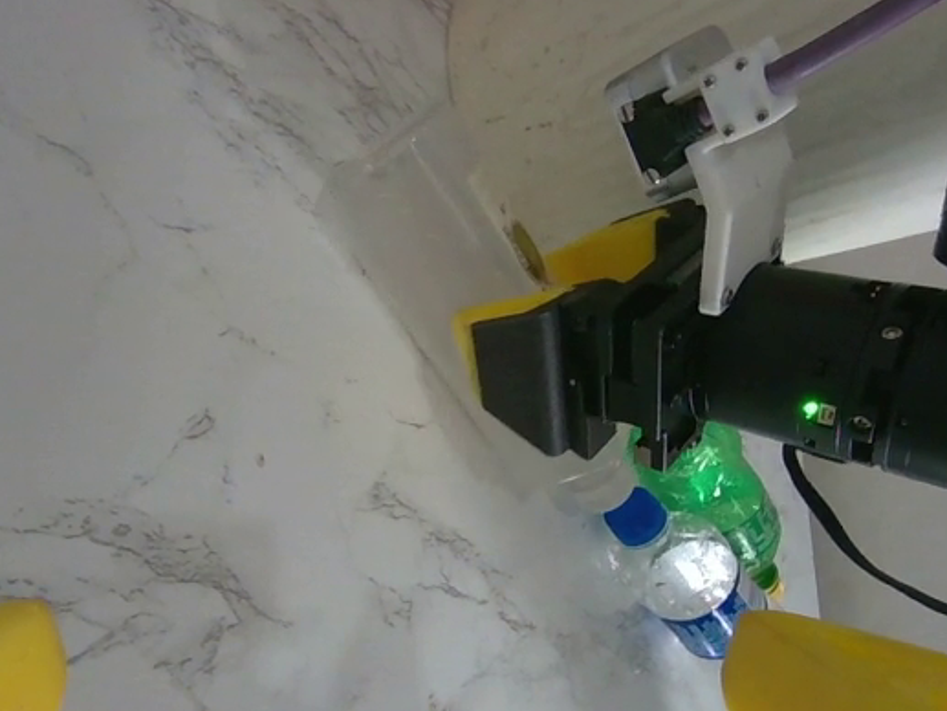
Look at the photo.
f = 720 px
Counting only the direction the gripper points, the green bottle seen at [728, 497] is ahead of the jaw tips by 28.3 cm.
The lateral offset of the blue-capped bottle seen at [691, 578] from the gripper fingertips is 16.9 cm right.
In this image, the green bottle seen at [728, 497] sits on the gripper's right.
The distance between the lens and the blue-capped bottle seen at [691, 578] is 40.8 cm.
